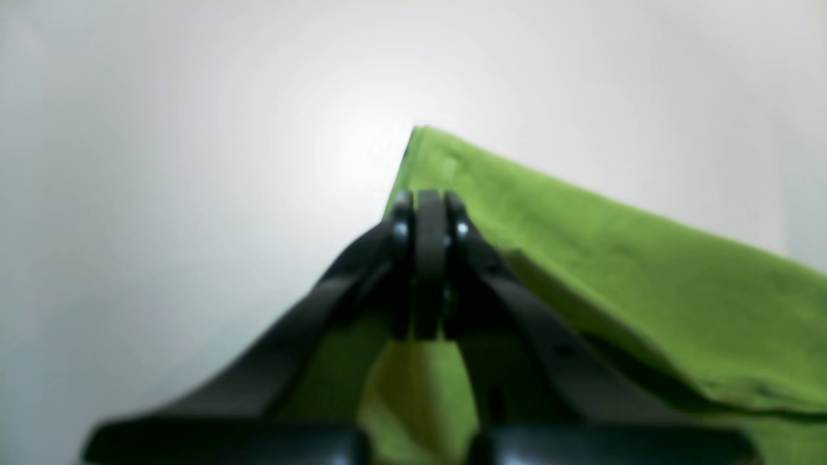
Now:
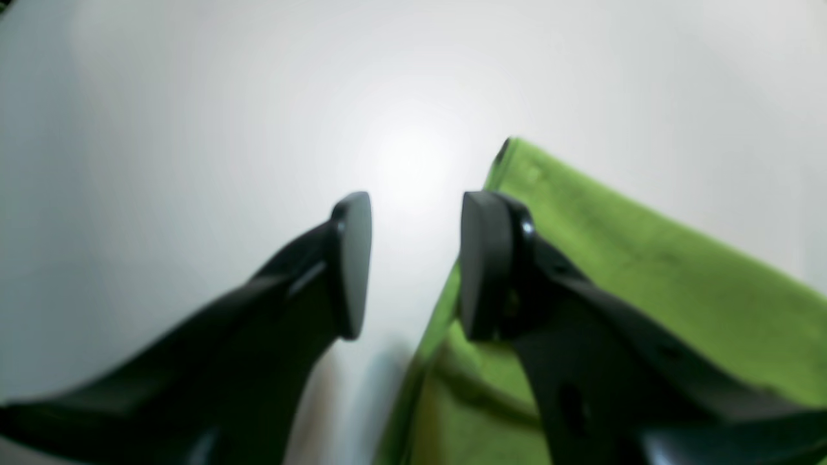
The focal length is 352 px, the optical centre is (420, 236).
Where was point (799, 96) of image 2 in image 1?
[768, 37]
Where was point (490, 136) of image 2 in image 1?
[406, 122]
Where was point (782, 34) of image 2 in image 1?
out of view
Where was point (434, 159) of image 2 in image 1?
[334, 159]
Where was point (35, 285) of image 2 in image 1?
out of view
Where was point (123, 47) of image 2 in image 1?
out of view
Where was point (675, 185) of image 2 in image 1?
[630, 158]
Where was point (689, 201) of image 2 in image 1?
[647, 175]
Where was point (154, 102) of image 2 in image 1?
out of view
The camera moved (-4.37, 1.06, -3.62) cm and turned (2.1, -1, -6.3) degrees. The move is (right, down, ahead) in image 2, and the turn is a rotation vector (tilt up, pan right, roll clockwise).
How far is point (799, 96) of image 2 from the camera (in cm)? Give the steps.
In image 1: (768, 37)
Lens distortion: too large to triangulate
Depth by eye ≈ 26.9 cm
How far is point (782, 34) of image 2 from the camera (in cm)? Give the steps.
In image 1: out of view, so can't triangulate
Depth by eye ≈ 29.0 cm
